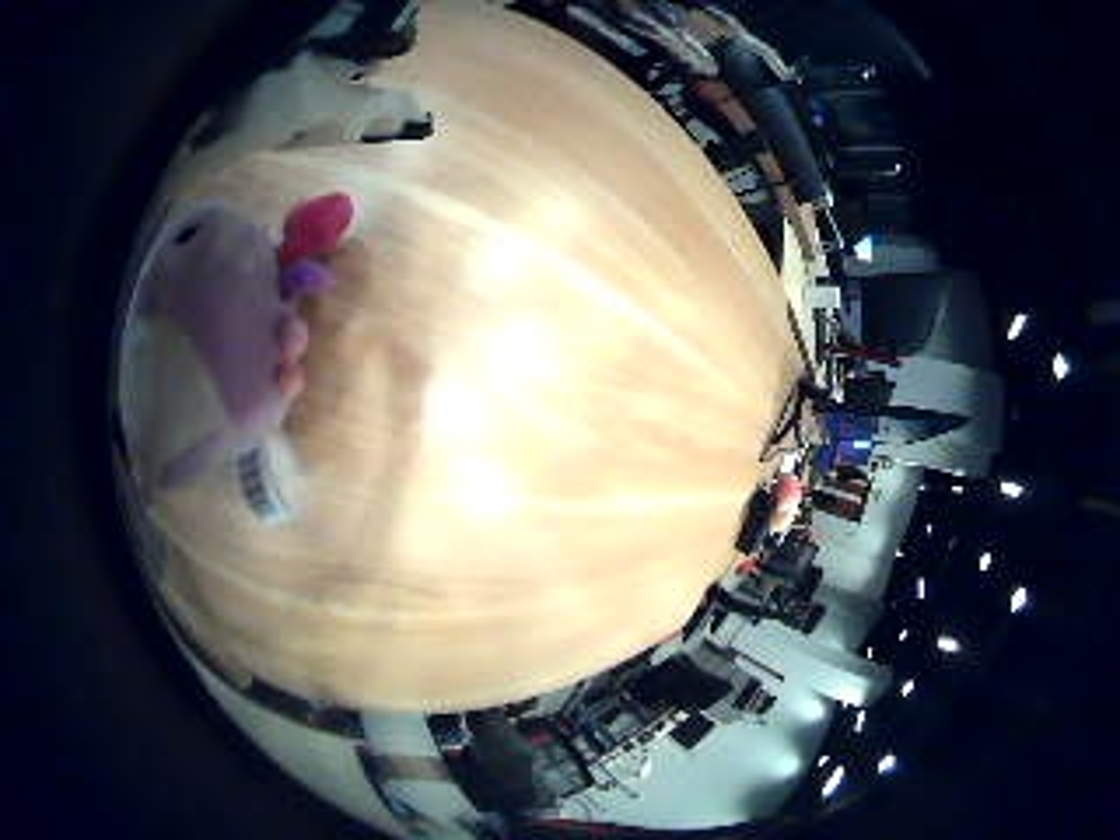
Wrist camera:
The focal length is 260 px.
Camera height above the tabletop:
154 mm
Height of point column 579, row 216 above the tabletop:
0 mm
